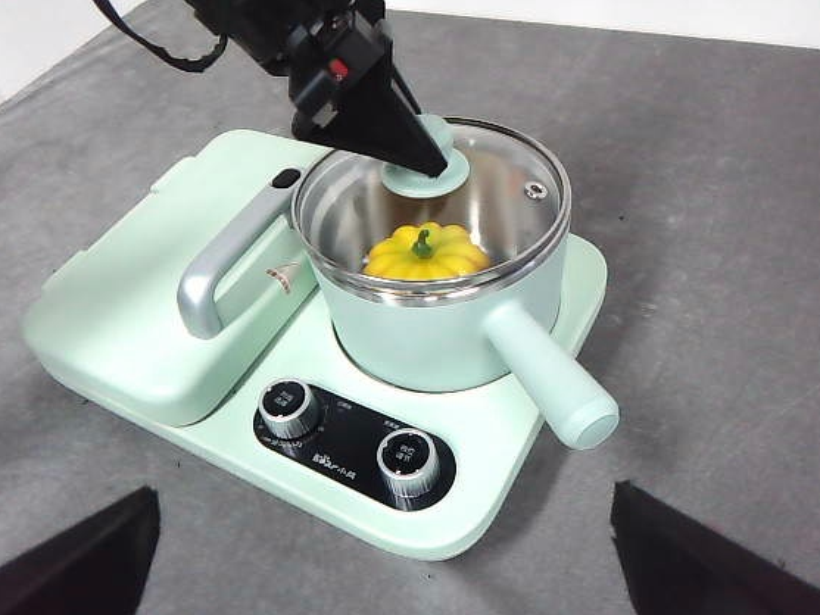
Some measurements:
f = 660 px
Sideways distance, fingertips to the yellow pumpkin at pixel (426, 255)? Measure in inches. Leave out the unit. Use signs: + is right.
1

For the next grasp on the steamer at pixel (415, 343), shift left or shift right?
right

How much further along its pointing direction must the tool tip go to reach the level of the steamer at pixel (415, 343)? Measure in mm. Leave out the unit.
239

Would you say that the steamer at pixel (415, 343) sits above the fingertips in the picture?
yes

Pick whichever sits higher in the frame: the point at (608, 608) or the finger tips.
the finger tips

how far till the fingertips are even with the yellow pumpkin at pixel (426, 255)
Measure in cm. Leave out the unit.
28

